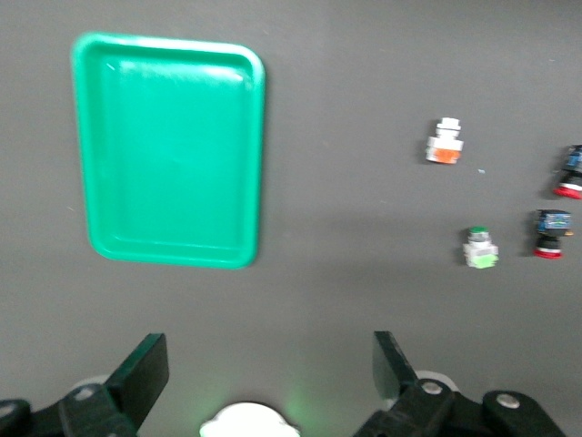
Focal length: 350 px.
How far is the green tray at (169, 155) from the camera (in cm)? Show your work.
Physical size ≈ 33.4 cm
Opposite edges: (159, 263), (170, 39)
Apparent size = √((170 − 159)² + (263 − 39)²) = 224 px
Depth = focal length × physical size / apparent size = 350 × 33.4 / 224 = 52.2 cm
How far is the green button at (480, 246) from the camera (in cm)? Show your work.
Physical size ≈ 6.6 cm
Opposite edges: (480, 227), (480, 268)
Apparent size = 268 − 227 = 41 px
Depth = focal length × physical size / apparent size = 350 × 6.6 / 41 = 56.3 cm
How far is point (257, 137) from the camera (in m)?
0.508
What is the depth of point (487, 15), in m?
0.485
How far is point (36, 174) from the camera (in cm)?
55.6
